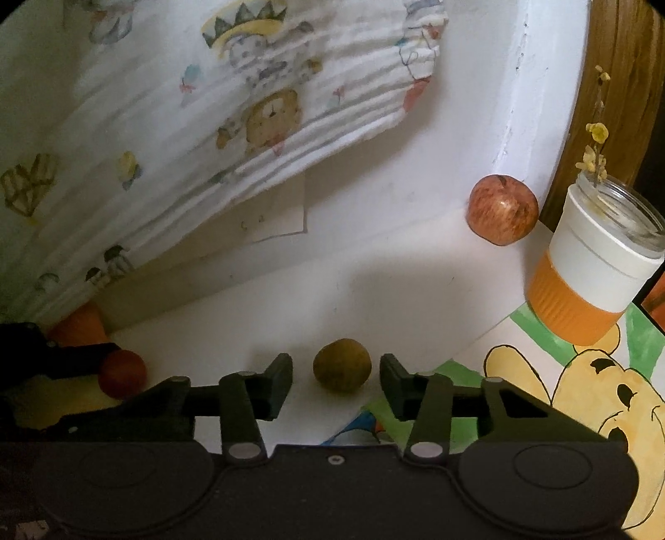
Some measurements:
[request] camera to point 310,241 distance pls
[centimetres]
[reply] 22.8 cm, roughly.
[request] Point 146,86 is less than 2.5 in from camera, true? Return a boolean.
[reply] false
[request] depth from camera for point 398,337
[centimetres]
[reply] I'd say 18.8 cm.
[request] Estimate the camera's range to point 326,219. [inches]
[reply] The depth is 8.8 in.
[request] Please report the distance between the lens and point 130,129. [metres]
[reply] It's about 0.102 m away.
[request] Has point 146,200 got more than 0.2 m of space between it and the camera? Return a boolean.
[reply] false
